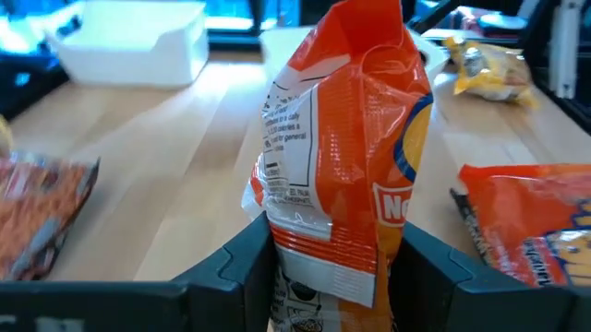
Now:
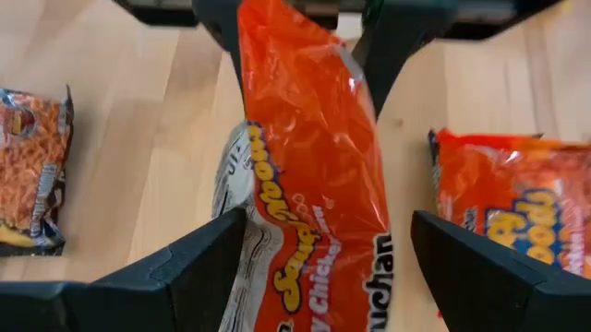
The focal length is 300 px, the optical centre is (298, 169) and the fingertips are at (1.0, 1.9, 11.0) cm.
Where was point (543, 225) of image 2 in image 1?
out of view
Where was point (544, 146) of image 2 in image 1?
[576, 168]
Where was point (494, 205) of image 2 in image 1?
[551, 226]
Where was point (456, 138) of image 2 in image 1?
[480, 171]
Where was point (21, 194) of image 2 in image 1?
[12, 243]
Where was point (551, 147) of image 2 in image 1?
[584, 169]
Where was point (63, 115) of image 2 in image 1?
[85, 178]
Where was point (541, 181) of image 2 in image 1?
[590, 191]
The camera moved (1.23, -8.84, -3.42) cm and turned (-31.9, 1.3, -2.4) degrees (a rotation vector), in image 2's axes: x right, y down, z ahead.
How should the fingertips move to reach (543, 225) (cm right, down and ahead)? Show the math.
In image 1: out of view, so can't triangulate
Estimated depth ~ 19.8 cm
Right of the camera ~ 16.4 cm
Down from the camera ~ 3.8 cm
Offset = (right, down, depth) - fingertips = (16.4, 3.8, 19.8) - (1.0, 1.9, 11.0) = (15.4, 1.9, 8.8) cm
Is that point where the fingertips would close? no
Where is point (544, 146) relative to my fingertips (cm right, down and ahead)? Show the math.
In image 1: (576, 168)
Lens distortion: small
Without the rotation = (576, 168) rotated by (31.9, -1.3, 2.4) degrees = (611, -2)
Disparity in y = -2 - 146 = -148 px
Pixels from centre = -2 - 169 = -171 px
Depth = (focal length * move down - pixels from centre * move ahead) / disparity = (300 * (-8.84) - (-171) * (-3.42)) / (-148) = (-2652 - 584.82) / (-148) = -3236.82 / (-148) = 21.9 cm
Right of the camera ~ 18.2 cm
Down from the camera ~ -1.7 cm
Offset = (right, down, depth) - fingertips = (18.2, -1.7, 21.9) - (1.0, 1.9, 11.0) = (17.2, -3.6, 10.9) cm
Is that point where the fingertips would close? no
